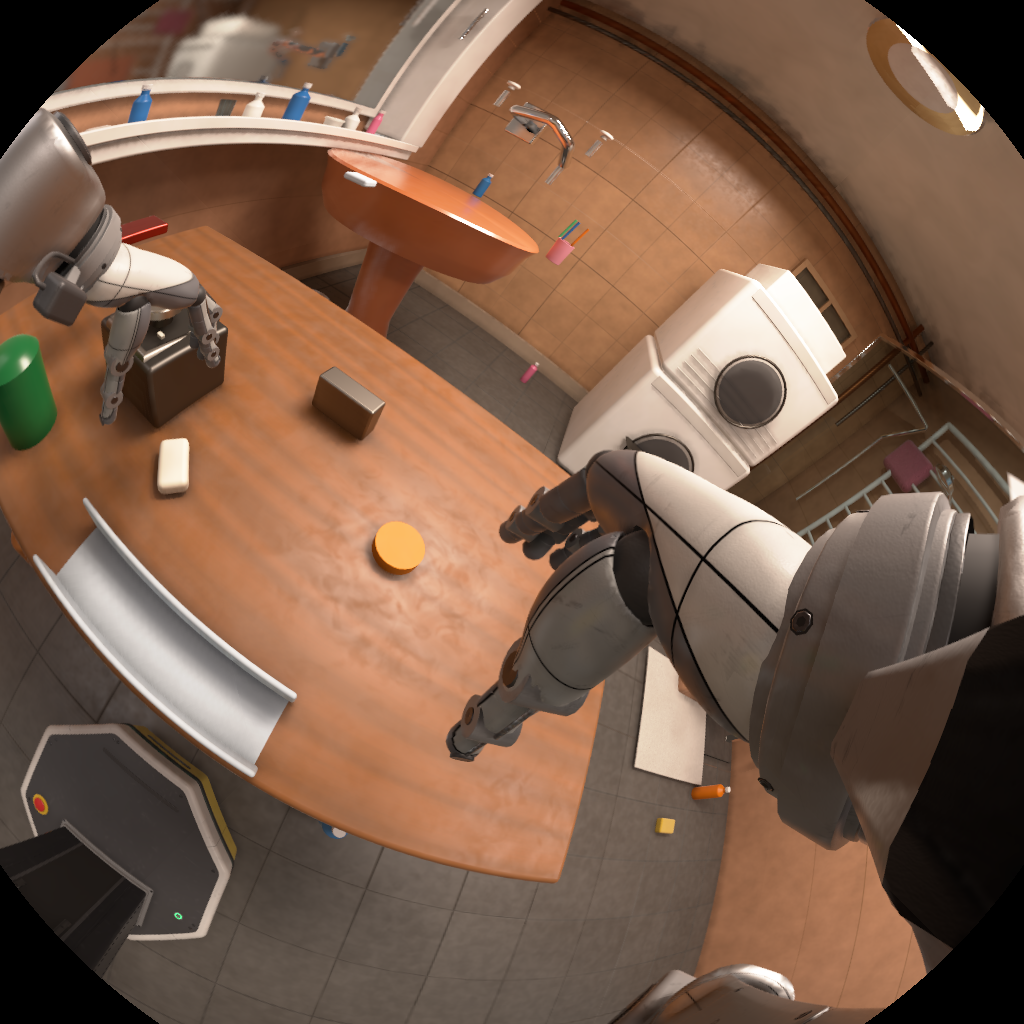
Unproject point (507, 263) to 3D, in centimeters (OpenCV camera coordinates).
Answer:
(-1.6, -90.4, 115.7)

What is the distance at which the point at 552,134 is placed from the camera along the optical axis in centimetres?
159.4

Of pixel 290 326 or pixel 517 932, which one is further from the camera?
pixel 517 932

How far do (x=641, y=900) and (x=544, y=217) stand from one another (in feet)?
13.055

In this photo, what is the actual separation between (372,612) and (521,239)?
1.397m

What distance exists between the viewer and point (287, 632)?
321mm

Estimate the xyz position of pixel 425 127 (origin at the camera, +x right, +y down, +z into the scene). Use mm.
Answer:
(-456, -2029, 1189)

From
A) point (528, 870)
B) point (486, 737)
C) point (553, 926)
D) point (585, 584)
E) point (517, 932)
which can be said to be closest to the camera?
point (585, 584)

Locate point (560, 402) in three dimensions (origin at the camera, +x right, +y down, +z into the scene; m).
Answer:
(0.367, -0.829, 2.740)

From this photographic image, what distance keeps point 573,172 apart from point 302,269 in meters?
1.889

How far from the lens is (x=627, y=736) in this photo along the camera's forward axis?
1461 millimetres

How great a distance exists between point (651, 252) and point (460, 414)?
234.9 centimetres

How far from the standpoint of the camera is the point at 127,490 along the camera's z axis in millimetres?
262

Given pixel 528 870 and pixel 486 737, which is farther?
pixel 528 870

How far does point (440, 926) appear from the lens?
2.081ft

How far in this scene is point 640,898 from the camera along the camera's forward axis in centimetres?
96.4

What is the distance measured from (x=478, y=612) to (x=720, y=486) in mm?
2011

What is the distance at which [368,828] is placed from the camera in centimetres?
25.3

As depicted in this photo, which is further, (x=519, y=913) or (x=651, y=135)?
(x=651, y=135)

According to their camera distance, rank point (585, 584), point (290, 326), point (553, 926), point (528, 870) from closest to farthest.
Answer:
point (585, 584), point (528, 870), point (290, 326), point (553, 926)

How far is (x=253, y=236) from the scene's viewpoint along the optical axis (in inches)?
47.39

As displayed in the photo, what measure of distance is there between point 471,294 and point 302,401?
8.551 feet

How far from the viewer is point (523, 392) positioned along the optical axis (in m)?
2.499
